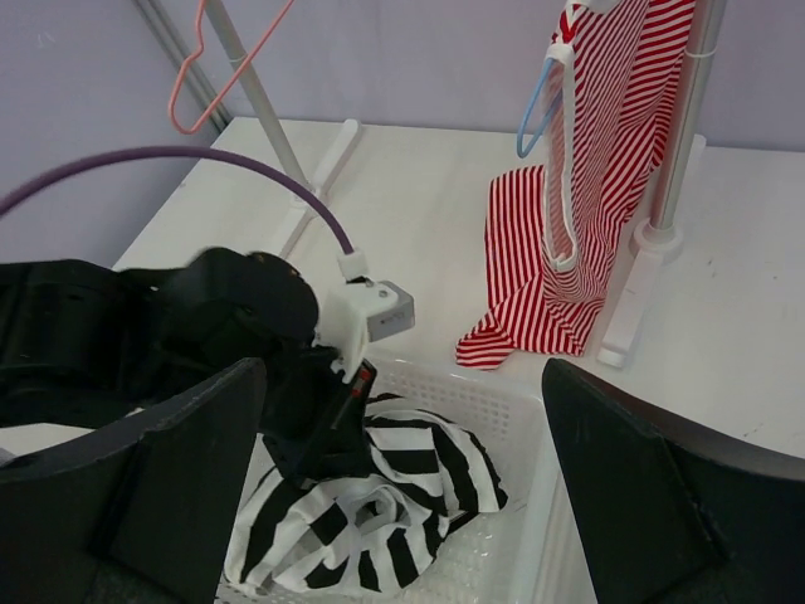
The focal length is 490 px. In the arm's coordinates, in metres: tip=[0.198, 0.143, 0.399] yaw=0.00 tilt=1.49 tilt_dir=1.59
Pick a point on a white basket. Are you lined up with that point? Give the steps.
White basket: at (487, 563)
Going straight down, the gripper lands at: (507, 561)
Error right in the image: about -0.018 m
Error up in the image: about 0.000 m
Image right, in the arm's axes = (cos(yaw), sin(yaw)) = (cos(0.00), sin(0.00)) = (1.000, 0.000)
Image up, in the arm's axes = (-sin(yaw), cos(yaw)) = (0.000, 1.000)
Move = error right * image right + error up * image up = -0.018 * (1.000, 0.000) + 0.000 * (0.000, 1.000) = (-0.018, 0.000) m
Target = tip + move = (0.198, 0.143) + (-0.018, 0.000) = (0.180, 0.143) m
Distance to move = sqrt((-0.018)^2 + 0.000^2) = 0.018 m
Lined up (within 0.02 m)? 0.018 < 0.02, so yes
